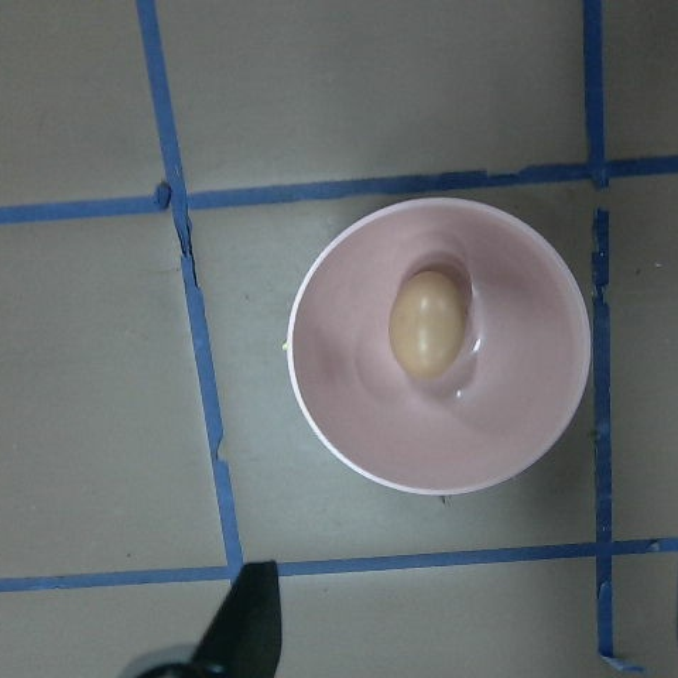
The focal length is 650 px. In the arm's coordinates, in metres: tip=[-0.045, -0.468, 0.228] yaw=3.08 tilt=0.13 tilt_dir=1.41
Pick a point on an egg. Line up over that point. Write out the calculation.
Egg: pixel (427, 324)
Spot straight below the gripper: (450, 361)
Offset right in the picture: about -0.013 m
Offset up in the picture: about 0.020 m
Picture right, in the arm's axes = (cos(yaw), sin(yaw)) = (cos(3.08), sin(3.08)) = (-0.998, 0.062)
Picture up, in the arm's axes = (-sin(yaw), cos(yaw)) = (-0.062, -0.998)
Move = offset right * picture right + offset up * picture up = -0.013 * (-0.998, 0.062) + 0.020 * (-0.062, -0.998) = (0.012, -0.021) m
Target = tip + move = (-0.045, -0.468) + (0.012, -0.021) = (-0.033, -0.489) m
Length of the move = sqrt(0.012^2 + (-0.021)^2) = 0.024 m
Lined up already (within 0.02 m)? 0.024 >= 0.02, so no
